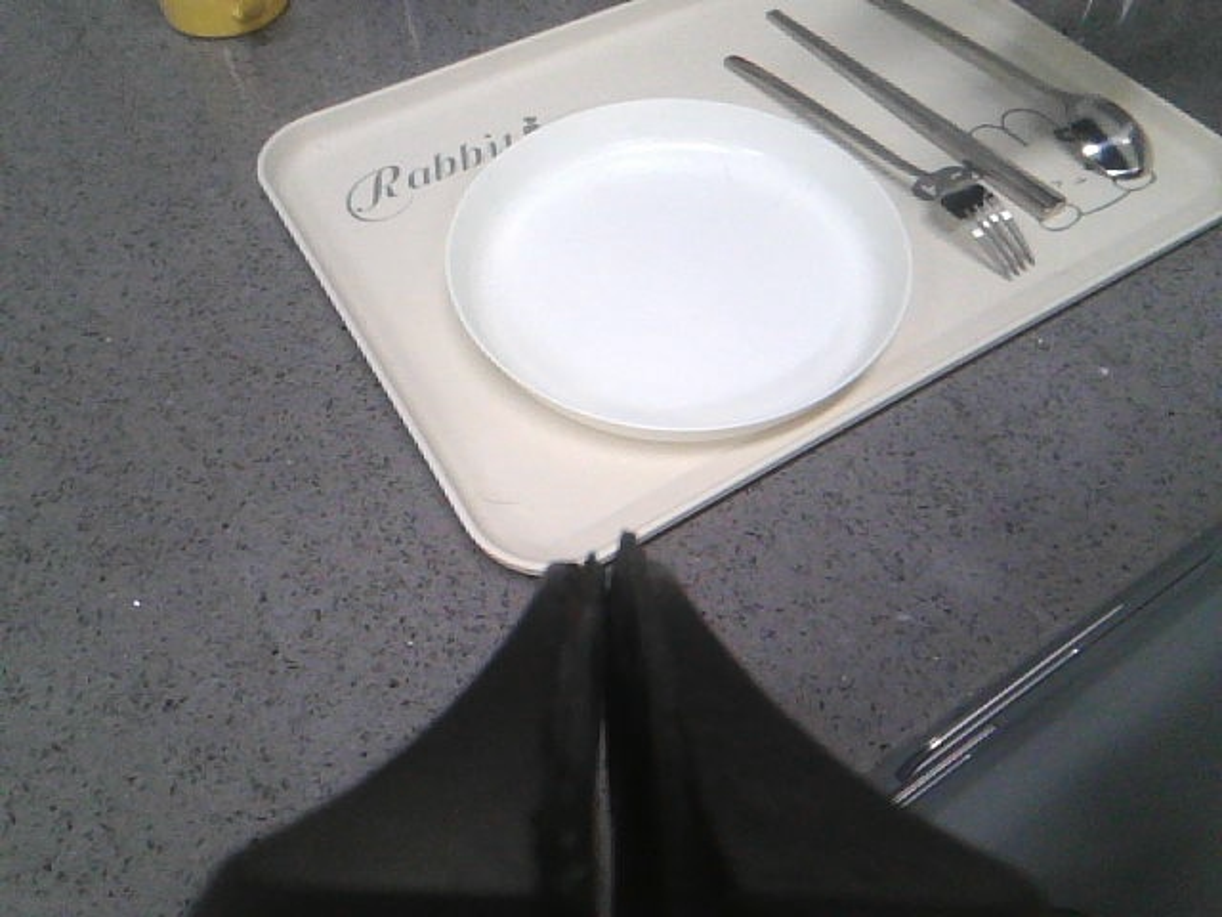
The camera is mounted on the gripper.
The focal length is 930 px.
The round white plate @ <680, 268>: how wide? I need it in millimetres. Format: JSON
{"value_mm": 181}
